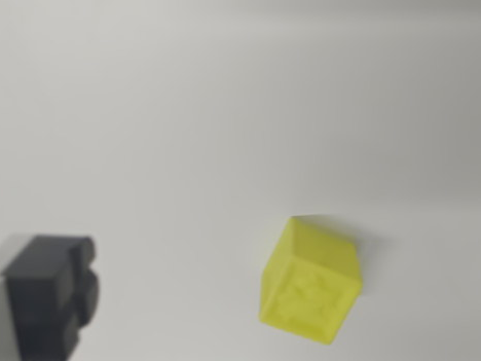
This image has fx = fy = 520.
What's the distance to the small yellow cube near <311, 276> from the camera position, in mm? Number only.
347
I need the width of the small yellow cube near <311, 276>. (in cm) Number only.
7
